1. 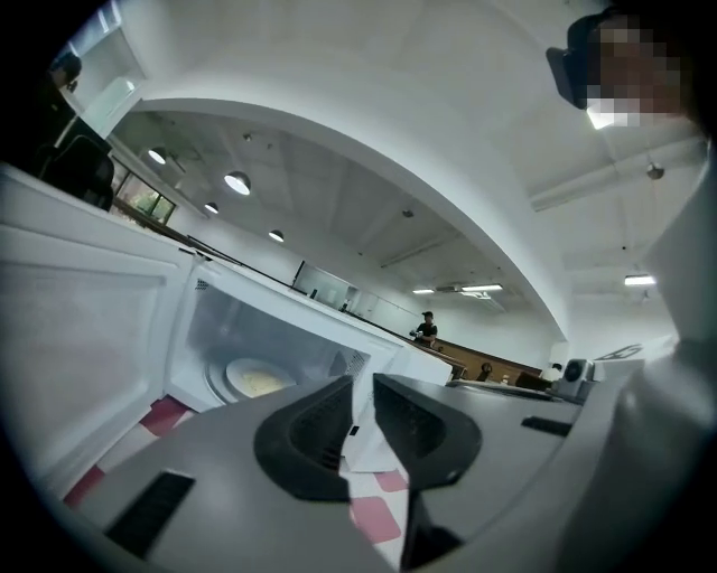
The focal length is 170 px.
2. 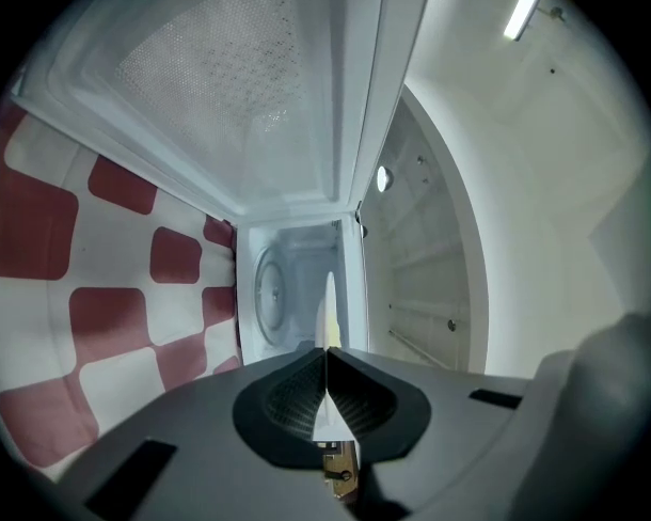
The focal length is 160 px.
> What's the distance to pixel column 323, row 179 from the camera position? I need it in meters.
approximately 0.186 m
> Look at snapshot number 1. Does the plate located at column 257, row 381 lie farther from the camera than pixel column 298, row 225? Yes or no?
no
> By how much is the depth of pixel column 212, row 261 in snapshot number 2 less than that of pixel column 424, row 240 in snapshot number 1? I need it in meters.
3.597 m
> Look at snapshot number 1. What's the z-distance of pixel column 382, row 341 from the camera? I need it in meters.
approximately 0.249 m
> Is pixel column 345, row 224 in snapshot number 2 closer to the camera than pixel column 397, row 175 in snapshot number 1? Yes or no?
yes
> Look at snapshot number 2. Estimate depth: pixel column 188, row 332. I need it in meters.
approximately 0.171 m
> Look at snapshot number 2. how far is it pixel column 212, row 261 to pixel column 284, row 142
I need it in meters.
approximately 0.221 m
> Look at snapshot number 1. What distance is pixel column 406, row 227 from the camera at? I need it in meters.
approximately 3.735 m
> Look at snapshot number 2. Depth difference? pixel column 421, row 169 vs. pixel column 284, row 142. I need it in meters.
approximately 3.031 m
